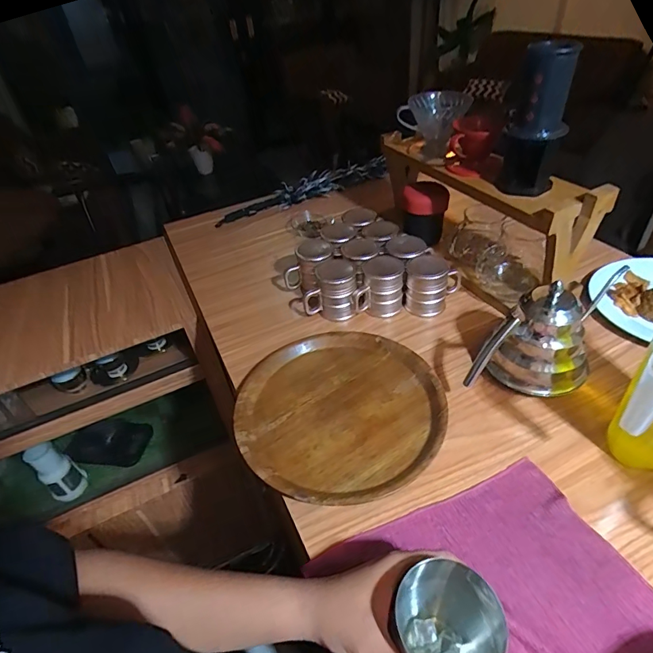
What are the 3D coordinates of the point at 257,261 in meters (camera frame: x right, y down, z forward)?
(-0.152, -0.144, 0.932)

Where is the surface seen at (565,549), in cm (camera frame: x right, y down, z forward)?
(25.4, 23.7, 44.7)

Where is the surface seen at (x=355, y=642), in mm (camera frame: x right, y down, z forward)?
(23, 250, 333)

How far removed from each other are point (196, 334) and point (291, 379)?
1.030 feet

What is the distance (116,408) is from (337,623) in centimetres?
72.6

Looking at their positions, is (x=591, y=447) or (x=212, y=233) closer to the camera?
(x=591, y=447)

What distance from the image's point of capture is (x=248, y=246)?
0.973 meters

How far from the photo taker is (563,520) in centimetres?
46.8

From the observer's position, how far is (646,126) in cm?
173.6

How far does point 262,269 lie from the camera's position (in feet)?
2.970

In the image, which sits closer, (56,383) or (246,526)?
(56,383)

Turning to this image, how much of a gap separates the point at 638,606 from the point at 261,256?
818mm

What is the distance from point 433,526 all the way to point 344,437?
153 millimetres

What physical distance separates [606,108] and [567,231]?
161.1cm

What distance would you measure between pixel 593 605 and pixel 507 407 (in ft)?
0.788

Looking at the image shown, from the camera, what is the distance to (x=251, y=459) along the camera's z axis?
0.545 m

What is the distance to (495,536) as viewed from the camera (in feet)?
1.520

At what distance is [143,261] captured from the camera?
44.27 inches

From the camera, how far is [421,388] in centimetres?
61.3

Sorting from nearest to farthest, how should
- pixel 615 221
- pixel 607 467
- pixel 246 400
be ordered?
pixel 607 467, pixel 246 400, pixel 615 221

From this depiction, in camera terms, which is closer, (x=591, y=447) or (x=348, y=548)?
(x=348, y=548)

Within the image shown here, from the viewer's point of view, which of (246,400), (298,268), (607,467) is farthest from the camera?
(298,268)

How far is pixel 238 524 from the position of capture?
1.223 meters
